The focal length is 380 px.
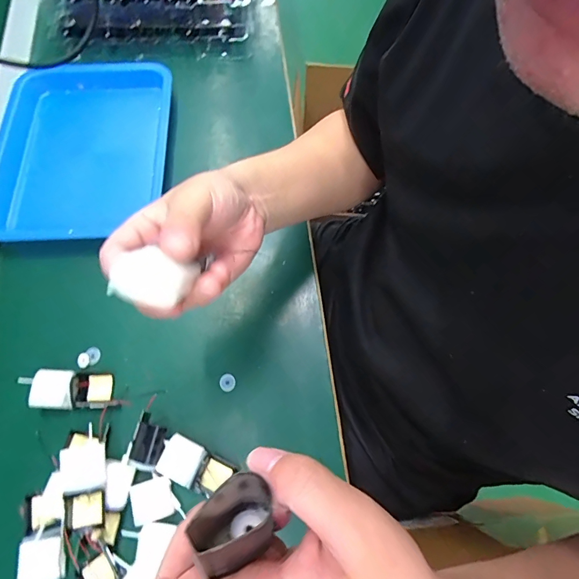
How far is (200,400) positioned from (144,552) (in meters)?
0.142

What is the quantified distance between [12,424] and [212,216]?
1.252ft

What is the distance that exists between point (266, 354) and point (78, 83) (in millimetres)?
486

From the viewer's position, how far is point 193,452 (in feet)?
1.253

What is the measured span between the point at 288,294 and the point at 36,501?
33.6 cm

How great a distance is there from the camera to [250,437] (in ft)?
1.313

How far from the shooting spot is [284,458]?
179 mm

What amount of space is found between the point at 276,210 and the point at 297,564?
254mm

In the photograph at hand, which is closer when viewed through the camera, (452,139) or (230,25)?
(452,139)

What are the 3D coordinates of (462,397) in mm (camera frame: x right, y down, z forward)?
(142, 88, 310)

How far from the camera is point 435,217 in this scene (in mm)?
290

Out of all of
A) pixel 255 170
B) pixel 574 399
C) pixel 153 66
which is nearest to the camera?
pixel 574 399

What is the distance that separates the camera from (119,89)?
1.863ft

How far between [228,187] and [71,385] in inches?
11.46

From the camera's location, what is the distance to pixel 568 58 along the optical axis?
8.2cm

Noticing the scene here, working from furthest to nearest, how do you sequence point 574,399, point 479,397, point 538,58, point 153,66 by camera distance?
point 153,66, point 479,397, point 574,399, point 538,58

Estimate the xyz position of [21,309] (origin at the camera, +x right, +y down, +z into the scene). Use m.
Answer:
(-0.337, 0.025, 0.476)

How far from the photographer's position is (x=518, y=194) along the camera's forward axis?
21.1 cm

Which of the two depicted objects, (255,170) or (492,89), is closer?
(492,89)

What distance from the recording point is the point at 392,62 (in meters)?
0.274

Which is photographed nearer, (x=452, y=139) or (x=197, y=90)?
(x=452, y=139)

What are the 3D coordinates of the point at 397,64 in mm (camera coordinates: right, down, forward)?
(78, -162, 272)

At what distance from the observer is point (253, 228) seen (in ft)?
0.988
